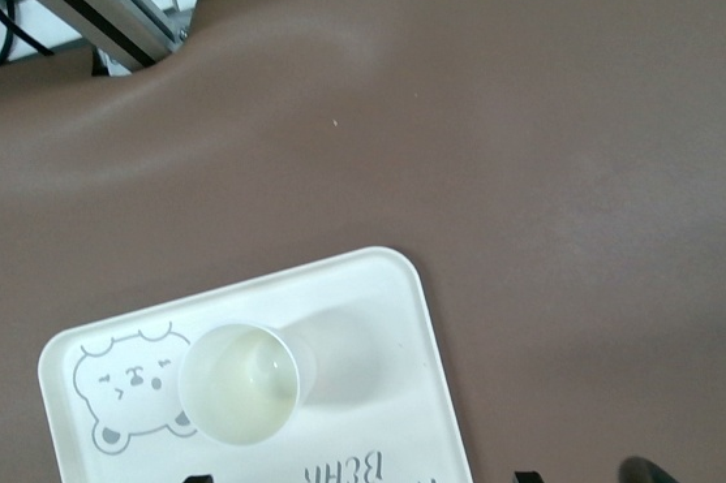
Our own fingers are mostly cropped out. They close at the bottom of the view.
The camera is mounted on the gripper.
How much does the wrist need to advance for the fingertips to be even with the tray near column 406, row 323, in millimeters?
Roughly 216 mm.
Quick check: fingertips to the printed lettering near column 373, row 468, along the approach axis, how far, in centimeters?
Estimated 20.4 cm.
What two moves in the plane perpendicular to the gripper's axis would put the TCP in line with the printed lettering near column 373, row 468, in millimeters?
Move the gripper 5 mm to the left and 92 mm down.
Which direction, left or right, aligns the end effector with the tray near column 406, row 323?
Pretty sure it's right.
